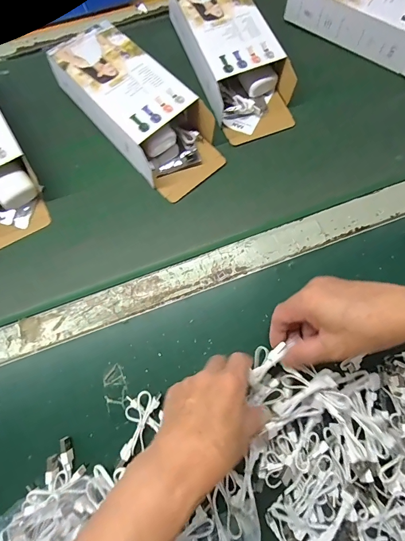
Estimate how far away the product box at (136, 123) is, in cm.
43.9
